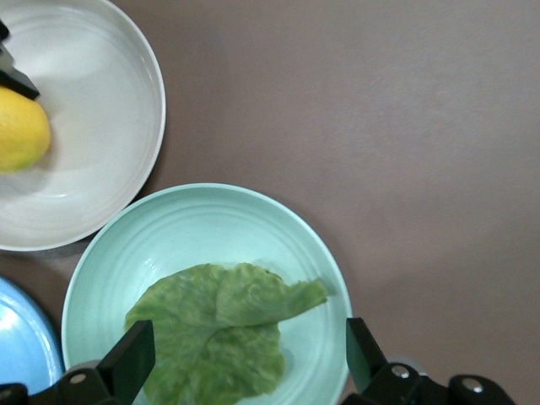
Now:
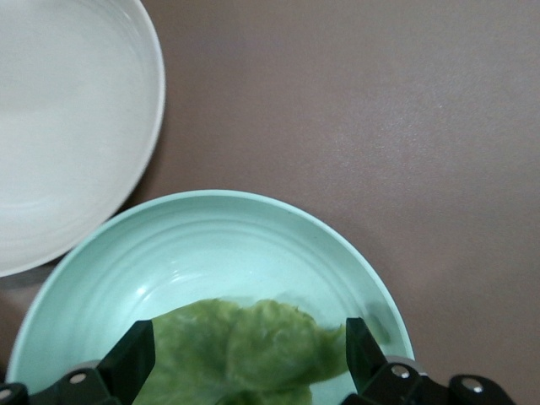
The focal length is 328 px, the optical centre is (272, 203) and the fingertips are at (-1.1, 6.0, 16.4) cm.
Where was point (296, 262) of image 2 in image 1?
[267, 236]
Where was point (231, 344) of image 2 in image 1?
[219, 295]
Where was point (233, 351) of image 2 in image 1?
[220, 300]
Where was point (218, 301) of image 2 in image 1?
[209, 265]
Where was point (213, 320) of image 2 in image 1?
[206, 279]
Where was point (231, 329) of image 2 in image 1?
[219, 285]
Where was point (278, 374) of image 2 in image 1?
[253, 314]
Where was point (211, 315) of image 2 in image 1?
[205, 276]
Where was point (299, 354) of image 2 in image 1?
[267, 301]
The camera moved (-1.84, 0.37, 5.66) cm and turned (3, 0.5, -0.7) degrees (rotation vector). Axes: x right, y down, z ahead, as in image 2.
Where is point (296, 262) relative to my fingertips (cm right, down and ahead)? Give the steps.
In image 1: (267, 236)
Lens distortion: small
Without the rotation = (267, 236) rotated by (-3, -0.5, 0.7) degrees = (264, 253)
Parallax in x = 264 - 296 = -32 px
Pixels from centre = 264 - 272 = -8 px
Depth = (focal length · move right - pixels from centre · move ahead) / parallax = (328 · (-1.84) - (-8) · 5.66) / (-32) = (-603.52 - (-45.28)) / (-32) = -558.24 / (-32) = 17.4 cm
Right of the camera = (x - centre x) · depth / focal length = (296 - 272) · 17.4 / 328 = 1.3 cm
Down from the camera = (y - centre y) · depth / focal length = (262 - 203) · 17.4 / 328 = 3.1 cm
Offset = (right, down, depth) - fingertips = (1.3, 3.1, 17.4) - (-1.1, 6.0, 16.4) = (2.4, -2.9, 1.0) cm
If I closed now, would that point be between the fingertips? no
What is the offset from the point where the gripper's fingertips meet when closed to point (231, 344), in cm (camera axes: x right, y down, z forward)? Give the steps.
In image 1: (219, 295)
Lens distortion: small
Without the rotation = (219, 295) rotated by (-3, -0.5, 0.7) degrees = (214, 313)
Parallax in y = 313 - 344 = -31 px
Pixels from centre = 313 - 203 = 110 px
Depth = (focal length · move down - pixels from centre · move ahead) / parallax = (328 · 0.37 - 110 · 5.66) / (-31) = (121.36 - 622.6) / (-31) = -501.24 / (-31) = 16.2 cm
Right of the camera = (x - centre x) · depth / focal length = (231 - 272) · 16.2 / 328 = -2.0 cm
Down from the camera = (y - centre y) · depth / focal length = (344 - 203) · 16.2 / 328 = 7.0 cm
Offset = (right, down, depth) - fingertips = (-2.0, 7.0, 16.2) - (-1.1, 6.0, 16.4) = (-0.9, 1.0, -0.2) cm
If I closed now, would that point be between the fingertips? maybe
